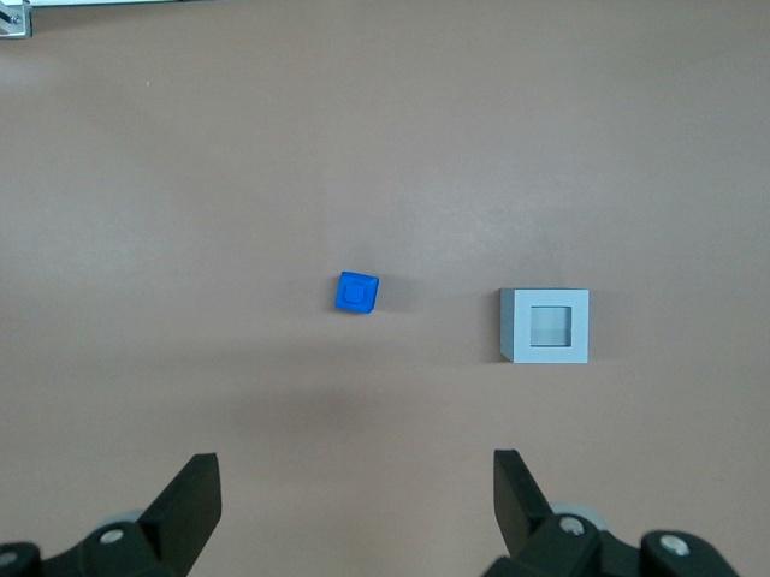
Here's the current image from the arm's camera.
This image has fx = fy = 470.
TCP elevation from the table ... 49.5 centimeters.
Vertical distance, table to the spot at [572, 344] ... 7.9 centimeters.
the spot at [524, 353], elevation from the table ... 7.9 centimeters.
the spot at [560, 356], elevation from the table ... 7.9 centimeters.
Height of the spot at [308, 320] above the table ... 0.0 centimeters.
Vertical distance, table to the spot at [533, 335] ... 6.8 centimeters.
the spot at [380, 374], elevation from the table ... 0.0 centimeters.
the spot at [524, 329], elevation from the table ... 7.9 centimeters.
